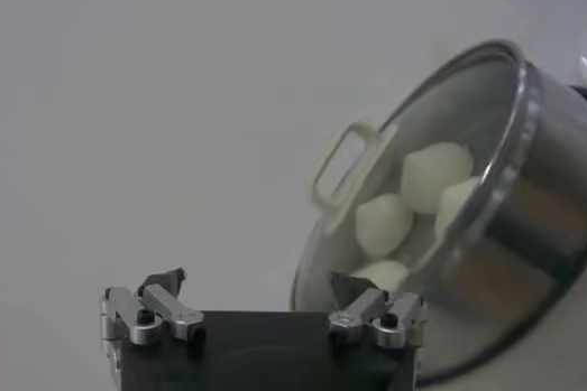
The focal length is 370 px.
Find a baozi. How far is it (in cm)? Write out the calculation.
Position in the image: (431, 169)
Opposite edges: (404, 201), (459, 144)
Size in pixels = √((459 − 404)² + (201 − 144)²) = 79 px
Physical size ≈ 8.5 cm
Depth = focal length × physical size ÷ size in pixels = 370 × 8.5 ÷ 79 = 39.8 cm
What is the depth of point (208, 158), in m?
0.69
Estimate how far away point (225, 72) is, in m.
0.69
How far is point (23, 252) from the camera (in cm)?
66.4
